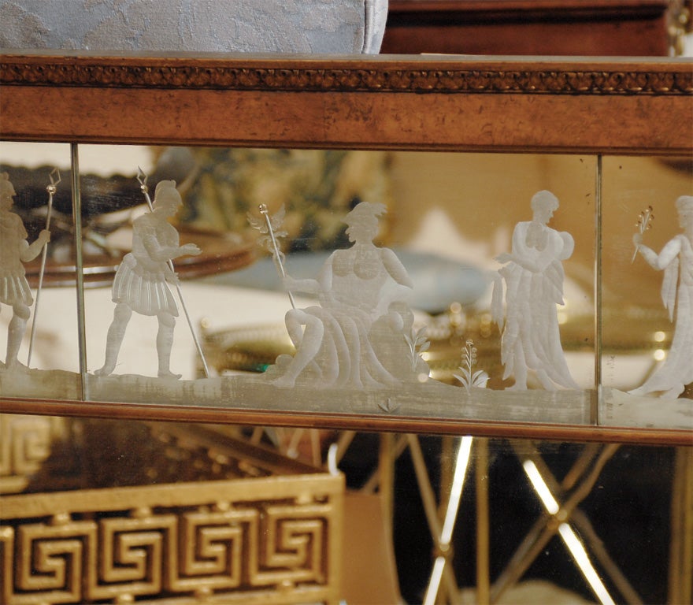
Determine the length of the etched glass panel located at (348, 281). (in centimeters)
Approximately 28.2 centimeters.

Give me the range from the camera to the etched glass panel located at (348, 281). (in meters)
That's 0.609 meters.

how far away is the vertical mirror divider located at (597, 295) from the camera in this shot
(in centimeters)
Looks like 59.0 centimeters.

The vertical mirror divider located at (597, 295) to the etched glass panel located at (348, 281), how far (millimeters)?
About 138 millimeters, straight-line.

